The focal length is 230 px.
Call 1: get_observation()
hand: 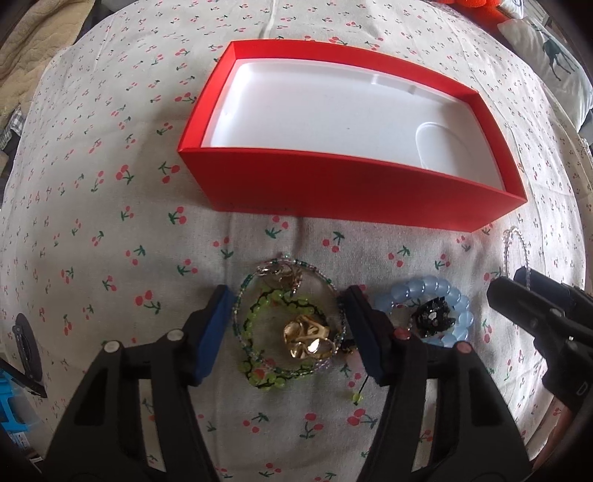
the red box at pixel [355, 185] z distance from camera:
88 mm
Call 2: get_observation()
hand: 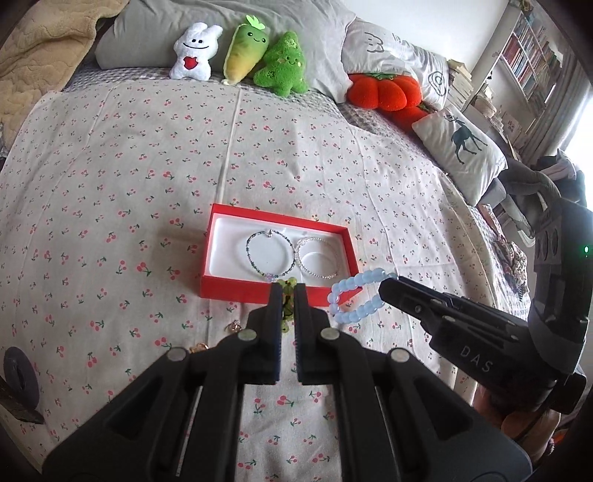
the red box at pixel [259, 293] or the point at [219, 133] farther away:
The point at [219, 133]
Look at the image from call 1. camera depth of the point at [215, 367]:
101 mm
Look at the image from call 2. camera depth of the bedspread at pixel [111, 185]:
255 mm
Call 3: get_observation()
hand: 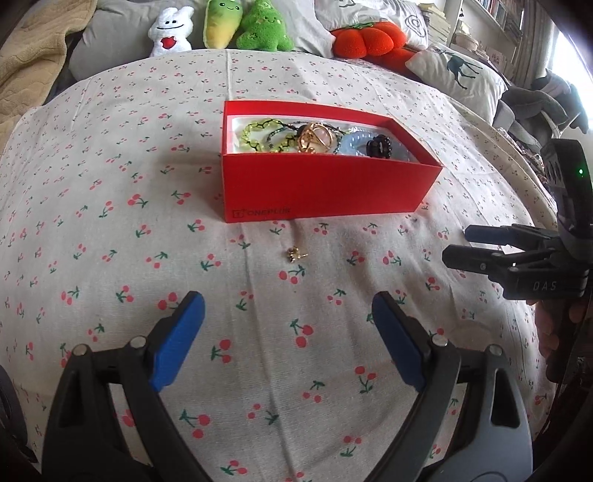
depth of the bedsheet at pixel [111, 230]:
129 mm
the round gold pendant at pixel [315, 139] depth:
166 mm
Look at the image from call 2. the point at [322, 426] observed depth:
181 mm
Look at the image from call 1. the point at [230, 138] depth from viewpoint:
98 mm
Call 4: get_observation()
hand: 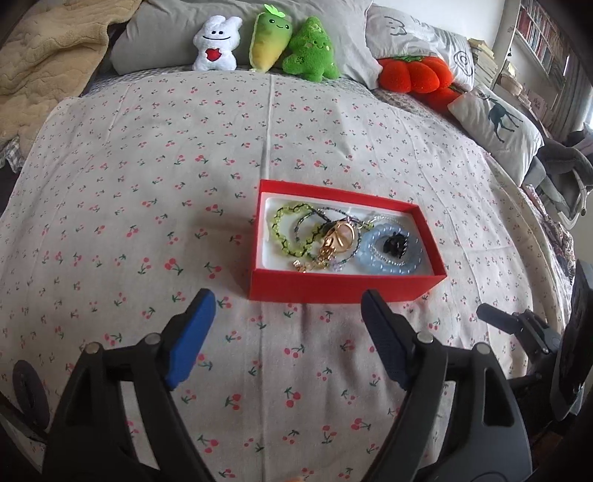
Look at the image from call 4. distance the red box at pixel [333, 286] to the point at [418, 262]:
99 mm
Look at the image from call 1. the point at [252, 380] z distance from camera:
99 mm
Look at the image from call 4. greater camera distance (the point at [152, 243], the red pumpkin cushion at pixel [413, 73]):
The red pumpkin cushion at pixel [413, 73]
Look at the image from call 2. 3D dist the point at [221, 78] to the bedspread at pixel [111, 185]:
441 mm
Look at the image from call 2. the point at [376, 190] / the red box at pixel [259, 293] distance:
370 mm
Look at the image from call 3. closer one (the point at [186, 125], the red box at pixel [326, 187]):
The red box at pixel [326, 187]
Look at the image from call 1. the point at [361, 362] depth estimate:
104 mm
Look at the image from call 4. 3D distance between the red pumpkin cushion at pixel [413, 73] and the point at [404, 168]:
534 mm
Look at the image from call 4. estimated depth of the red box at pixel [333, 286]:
168 mm
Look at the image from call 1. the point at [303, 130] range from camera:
101 mm
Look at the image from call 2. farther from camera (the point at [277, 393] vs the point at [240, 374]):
The point at [277, 393]
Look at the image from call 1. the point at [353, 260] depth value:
119 mm
